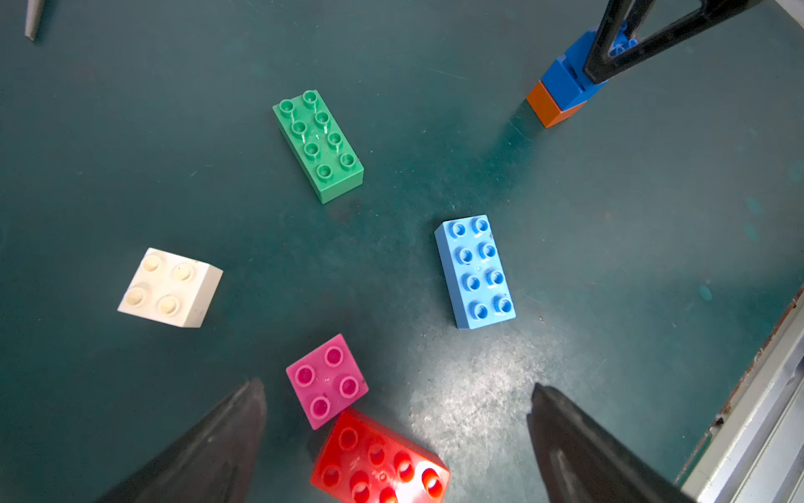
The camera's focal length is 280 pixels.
How far is the fingertip position from the pink brick at pixel <325, 376>?
=> Roughly 0.062 m
Give the lateral move that would center the gripper on the long green brick at pixel <314, 135>.
=> Left 0.054 m
Looking at this wrist-camera photo, should the end effector go up or down to be pointed right at the long green brick at pixel <314, 135>?
=> Up
Robot, how far forward along the approach axis is the long green brick at pixel <314, 135> from your fingertips?
=> Roughly 0.127 m
